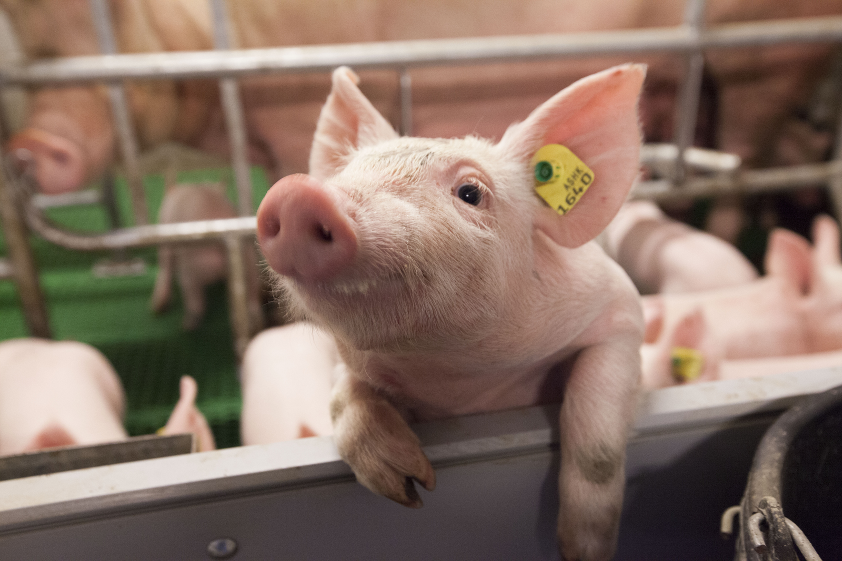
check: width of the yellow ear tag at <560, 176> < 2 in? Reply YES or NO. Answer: YES.
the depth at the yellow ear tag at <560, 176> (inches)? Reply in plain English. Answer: 16.3 in.
